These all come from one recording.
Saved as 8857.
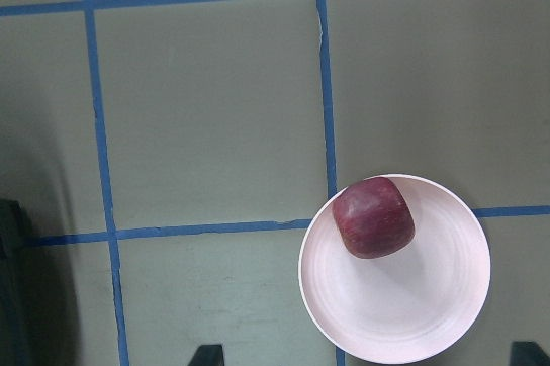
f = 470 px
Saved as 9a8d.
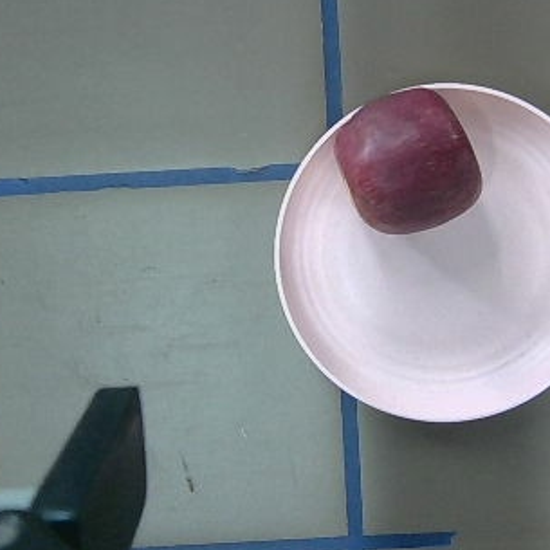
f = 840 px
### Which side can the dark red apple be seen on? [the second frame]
right

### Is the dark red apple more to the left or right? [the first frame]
right

